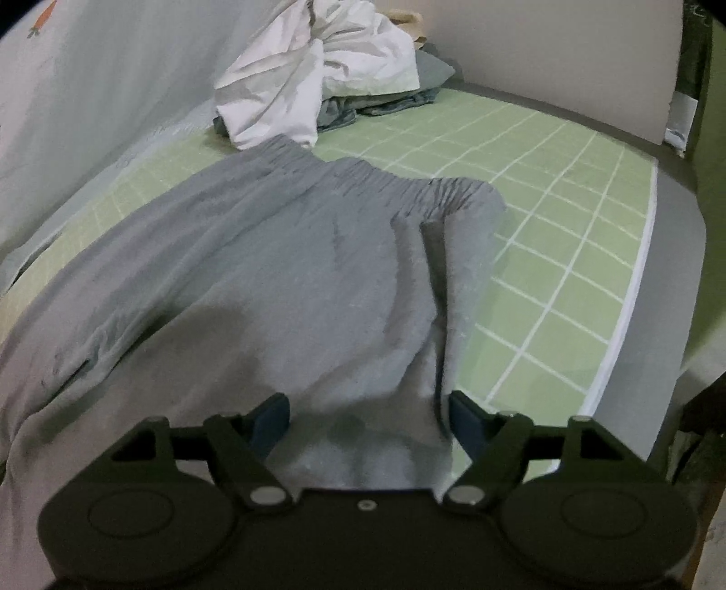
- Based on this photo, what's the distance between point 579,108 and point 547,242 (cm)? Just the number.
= 37.3
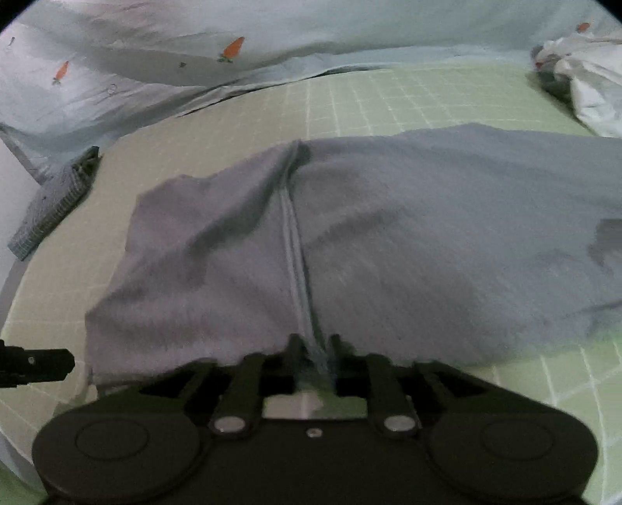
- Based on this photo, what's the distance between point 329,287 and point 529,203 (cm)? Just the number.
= 18.9
